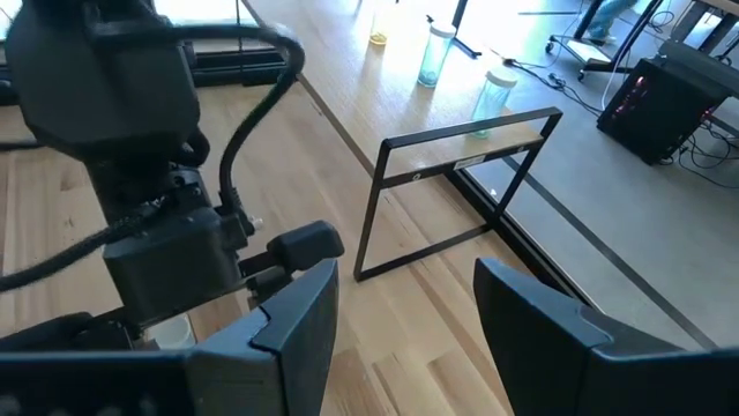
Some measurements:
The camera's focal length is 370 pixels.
### Using a camera-centered coordinate system with x right, y down, z forward, where is the light blue bottle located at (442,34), in inches?
(2.6, -6.8, 14.6)

